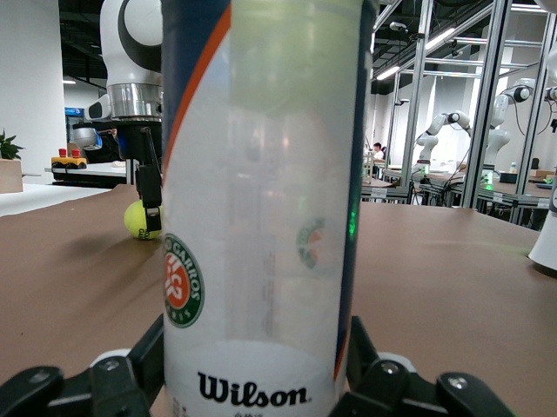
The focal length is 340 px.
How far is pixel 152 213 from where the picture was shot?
1.706 feet

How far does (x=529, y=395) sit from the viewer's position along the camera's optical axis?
0.802 feet

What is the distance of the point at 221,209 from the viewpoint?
0.095m

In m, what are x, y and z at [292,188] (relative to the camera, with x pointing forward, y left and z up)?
(0.093, -0.003, 0.006)

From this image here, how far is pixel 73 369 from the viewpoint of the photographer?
23.9cm

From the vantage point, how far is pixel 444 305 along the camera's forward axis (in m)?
0.387

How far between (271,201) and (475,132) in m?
1.251

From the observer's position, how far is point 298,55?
87 millimetres

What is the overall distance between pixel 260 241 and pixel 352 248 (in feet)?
0.102

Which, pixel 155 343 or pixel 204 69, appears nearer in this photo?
pixel 204 69

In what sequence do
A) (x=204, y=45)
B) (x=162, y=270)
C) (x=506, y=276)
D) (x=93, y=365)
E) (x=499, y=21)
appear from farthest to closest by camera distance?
(x=499, y=21)
(x=506, y=276)
(x=162, y=270)
(x=93, y=365)
(x=204, y=45)

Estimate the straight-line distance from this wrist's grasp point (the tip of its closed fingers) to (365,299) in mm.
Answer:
253

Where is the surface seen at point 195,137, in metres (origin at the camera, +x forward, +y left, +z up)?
(0.094, 0.024, 0.021)

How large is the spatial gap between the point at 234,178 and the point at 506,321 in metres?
0.386

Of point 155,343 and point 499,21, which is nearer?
point 155,343

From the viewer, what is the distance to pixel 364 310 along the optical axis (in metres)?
0.362

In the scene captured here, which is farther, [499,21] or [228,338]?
[499,21]

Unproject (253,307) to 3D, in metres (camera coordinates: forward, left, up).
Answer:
(0.097, 0.008, -0.027)

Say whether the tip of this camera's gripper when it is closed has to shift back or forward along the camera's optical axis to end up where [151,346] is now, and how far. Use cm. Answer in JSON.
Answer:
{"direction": "back", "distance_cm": 3.9}

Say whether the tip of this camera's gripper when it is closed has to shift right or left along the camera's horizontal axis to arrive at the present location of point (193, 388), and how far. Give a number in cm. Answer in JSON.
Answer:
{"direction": "left", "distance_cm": 1.7}

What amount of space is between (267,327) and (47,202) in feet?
3.211

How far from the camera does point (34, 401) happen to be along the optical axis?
0.092 m

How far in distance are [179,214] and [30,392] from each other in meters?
0.064

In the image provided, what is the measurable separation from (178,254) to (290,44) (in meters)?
0.068

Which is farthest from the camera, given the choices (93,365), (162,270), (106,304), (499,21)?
(499,21)

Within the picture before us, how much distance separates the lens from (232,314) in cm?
9.8

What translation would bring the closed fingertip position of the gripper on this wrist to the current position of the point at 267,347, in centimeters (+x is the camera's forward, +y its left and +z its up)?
(-6.7, -0.6, 2.3)
